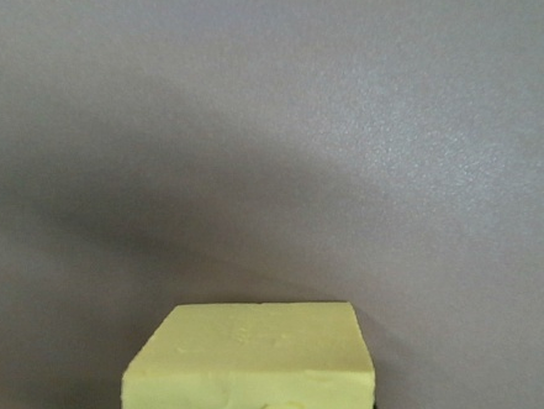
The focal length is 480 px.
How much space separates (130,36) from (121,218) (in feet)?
0.194

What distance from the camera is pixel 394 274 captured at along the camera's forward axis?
6.38 inches

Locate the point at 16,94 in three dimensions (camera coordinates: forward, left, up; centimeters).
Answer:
(16.2, 8.4, 3.6)

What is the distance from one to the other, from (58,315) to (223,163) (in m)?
0.080

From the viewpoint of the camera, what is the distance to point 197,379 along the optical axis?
0.112m

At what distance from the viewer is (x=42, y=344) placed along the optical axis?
0.170 meters

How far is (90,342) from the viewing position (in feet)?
0.556

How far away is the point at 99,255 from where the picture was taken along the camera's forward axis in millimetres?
166

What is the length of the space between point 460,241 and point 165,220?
101mm

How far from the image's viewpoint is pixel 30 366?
17.1cm

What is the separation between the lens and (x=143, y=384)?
0.369ft

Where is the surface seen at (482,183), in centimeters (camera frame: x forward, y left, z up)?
(15.8, -7.1, 0.7)

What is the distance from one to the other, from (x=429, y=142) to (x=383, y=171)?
18 mm

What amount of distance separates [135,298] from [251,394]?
71 mm

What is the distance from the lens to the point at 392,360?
165 mm

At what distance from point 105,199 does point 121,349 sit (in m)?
0.053

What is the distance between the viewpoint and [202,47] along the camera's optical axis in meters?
0.158

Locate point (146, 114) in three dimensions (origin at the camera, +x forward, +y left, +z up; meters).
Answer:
(0.161, 0.041, 0.029)
